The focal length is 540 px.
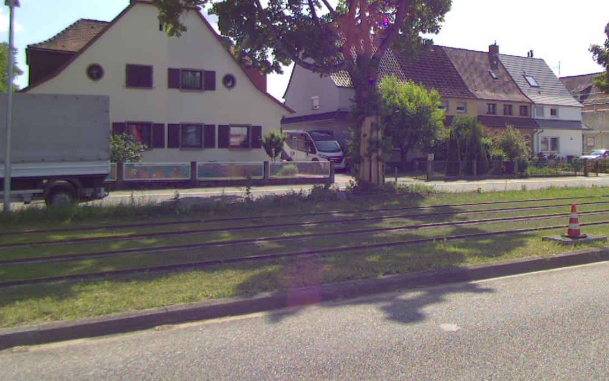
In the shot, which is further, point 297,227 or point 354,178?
point 354,178

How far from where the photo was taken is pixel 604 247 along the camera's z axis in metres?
7.90

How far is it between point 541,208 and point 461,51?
36.7 m

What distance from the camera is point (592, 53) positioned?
25.5m

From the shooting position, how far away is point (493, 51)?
48592mm

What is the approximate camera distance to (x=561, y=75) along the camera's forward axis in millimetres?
58700

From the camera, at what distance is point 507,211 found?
12817mm

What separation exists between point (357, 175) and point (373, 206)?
3554 millimetres

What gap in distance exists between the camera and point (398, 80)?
3516cm

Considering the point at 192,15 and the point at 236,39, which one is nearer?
the point at 236,39

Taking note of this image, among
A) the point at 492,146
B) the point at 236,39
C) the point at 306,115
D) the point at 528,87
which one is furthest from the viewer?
the point at 528,87

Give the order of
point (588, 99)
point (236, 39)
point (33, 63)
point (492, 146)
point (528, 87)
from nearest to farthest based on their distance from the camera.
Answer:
point (236, 39)
point (33, 63)
point (492, 146)
point (528, 87)
point (588, 99)

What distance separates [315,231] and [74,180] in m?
7.05

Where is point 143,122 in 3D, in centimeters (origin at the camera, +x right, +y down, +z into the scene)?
(-919, -379, 3209)

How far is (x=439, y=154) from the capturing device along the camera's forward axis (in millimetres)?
35234

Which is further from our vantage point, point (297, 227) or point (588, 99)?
point (588, 99)

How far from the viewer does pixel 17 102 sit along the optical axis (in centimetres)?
1321

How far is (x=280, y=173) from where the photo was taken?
24.7 meters

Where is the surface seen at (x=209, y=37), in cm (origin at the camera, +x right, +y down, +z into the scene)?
(-499, -786, 2892)

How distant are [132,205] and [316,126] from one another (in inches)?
945

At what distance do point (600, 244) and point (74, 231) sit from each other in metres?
8.91

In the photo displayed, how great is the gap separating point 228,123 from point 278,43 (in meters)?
13.8

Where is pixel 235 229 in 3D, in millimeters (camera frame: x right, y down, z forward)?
(-1270, 696, 10484)
